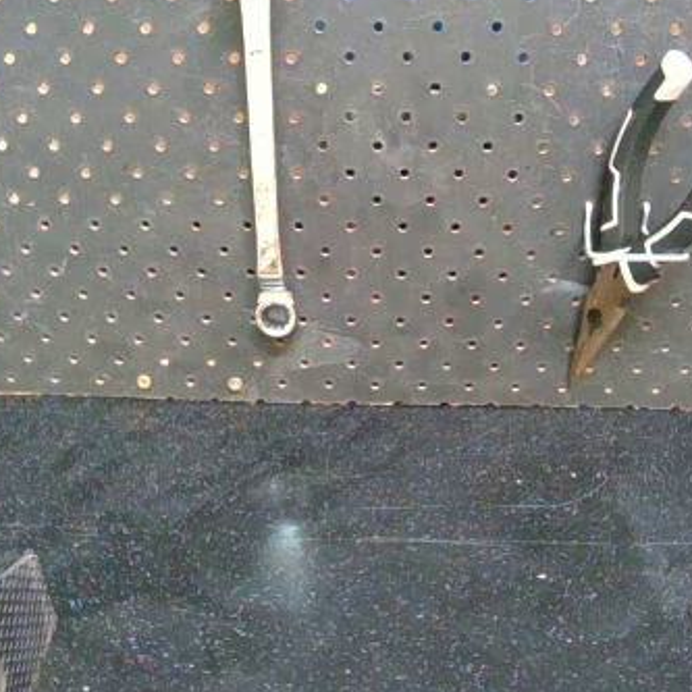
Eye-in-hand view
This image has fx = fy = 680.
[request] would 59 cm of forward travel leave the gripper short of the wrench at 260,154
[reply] no
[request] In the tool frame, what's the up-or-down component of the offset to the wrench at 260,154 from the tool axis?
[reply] up: 1.2 cm
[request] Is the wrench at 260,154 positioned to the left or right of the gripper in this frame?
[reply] left
